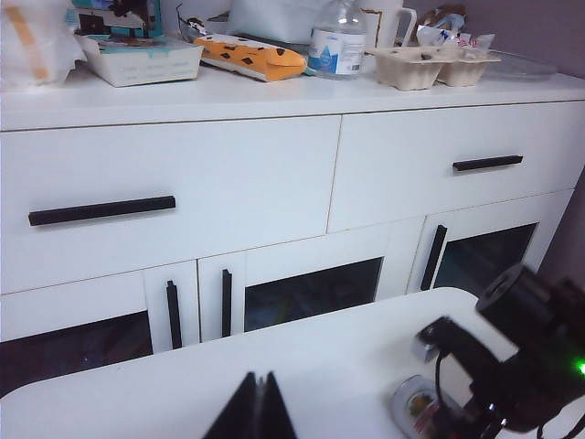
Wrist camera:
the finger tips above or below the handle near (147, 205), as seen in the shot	below
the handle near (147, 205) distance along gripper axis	36.9 centimeters
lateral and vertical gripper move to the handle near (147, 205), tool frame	17.3 centimeters left, 14.1 centimeters down
